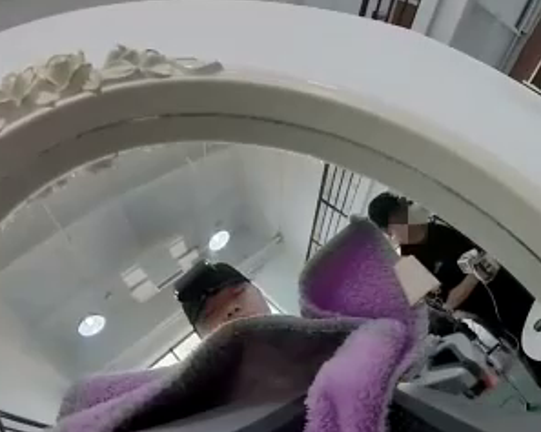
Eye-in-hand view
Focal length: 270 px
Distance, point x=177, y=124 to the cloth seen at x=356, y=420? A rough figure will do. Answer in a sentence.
From point x=177, y=124 to the cloth seen at x=356, y=420 it is 27 cm.
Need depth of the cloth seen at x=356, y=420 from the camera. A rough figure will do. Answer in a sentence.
The range from the camera to the cloth seen at x=356, y=420 is 6 cm.
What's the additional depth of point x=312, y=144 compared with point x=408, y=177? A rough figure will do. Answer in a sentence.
Relative to point x=408, y=177, point x=312, y=144 is further back by 3 cm.
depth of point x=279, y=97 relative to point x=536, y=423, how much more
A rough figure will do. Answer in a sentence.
Depth-wise, point x=279, y=97 exceeds point x=536, y=423 by 21 cm.
